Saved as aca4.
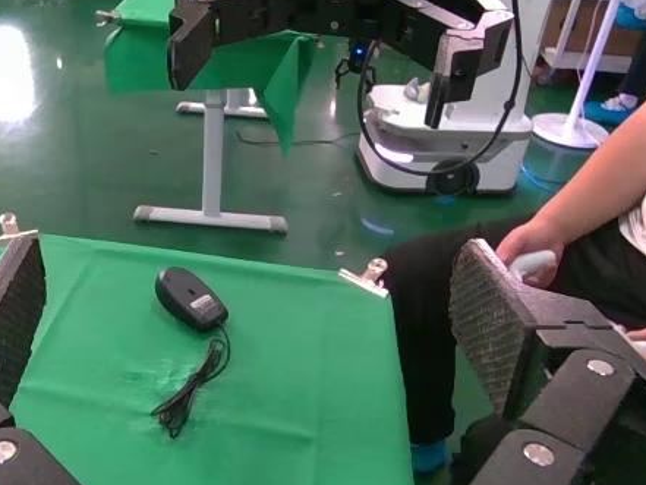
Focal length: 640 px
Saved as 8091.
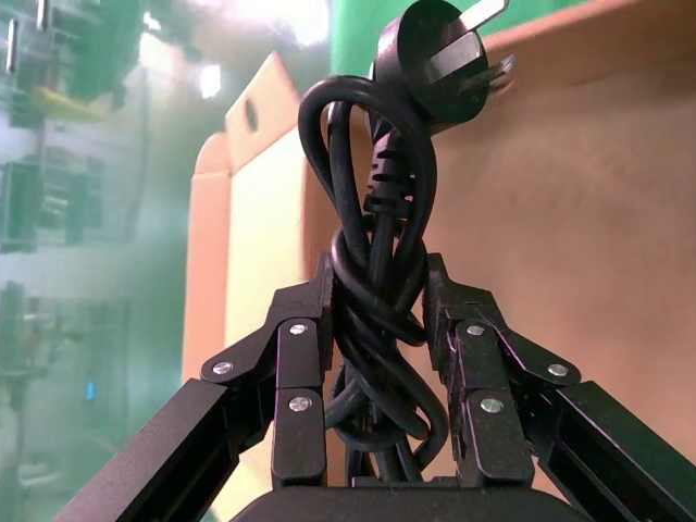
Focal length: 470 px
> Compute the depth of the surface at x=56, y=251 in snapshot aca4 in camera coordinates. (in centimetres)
Roughly 89.2 cm from the viewpoint.
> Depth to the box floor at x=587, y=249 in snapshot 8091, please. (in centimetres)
21.4 cm, roughly.
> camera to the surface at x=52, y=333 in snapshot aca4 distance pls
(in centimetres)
Depth: 76.3 cm.
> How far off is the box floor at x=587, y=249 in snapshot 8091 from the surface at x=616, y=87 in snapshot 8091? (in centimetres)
7.2 cm
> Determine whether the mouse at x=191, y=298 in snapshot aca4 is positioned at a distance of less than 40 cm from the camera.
No
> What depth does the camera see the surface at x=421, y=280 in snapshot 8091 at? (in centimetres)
The camera is 15.7 cm from the surface at x=421, y=280 in snapshot 8091.
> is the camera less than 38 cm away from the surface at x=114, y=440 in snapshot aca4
No
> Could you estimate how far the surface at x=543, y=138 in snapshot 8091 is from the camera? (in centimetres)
It's about 22.9 cm away.
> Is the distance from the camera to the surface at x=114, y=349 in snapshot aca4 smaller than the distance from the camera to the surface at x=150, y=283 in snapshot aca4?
Yes
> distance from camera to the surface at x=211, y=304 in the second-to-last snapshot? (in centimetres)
I'd say 82.4 cm.
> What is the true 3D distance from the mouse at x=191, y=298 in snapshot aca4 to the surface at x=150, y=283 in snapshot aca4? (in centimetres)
My estimate is 8.9 cm.
